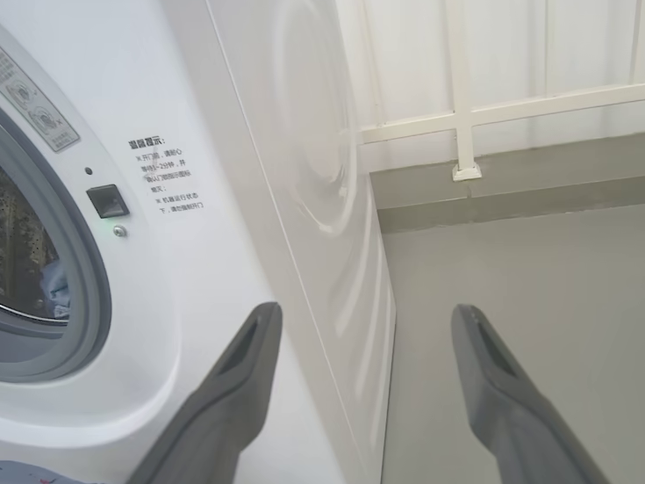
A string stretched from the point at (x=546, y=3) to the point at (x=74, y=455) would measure 1194 mm.
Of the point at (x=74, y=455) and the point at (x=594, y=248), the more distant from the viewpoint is the point at (x=594, y=248).
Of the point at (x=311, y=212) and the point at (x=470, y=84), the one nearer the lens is the point at (x=311, y=212).
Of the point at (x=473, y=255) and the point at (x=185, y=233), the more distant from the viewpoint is the point at (x=473, y=255).
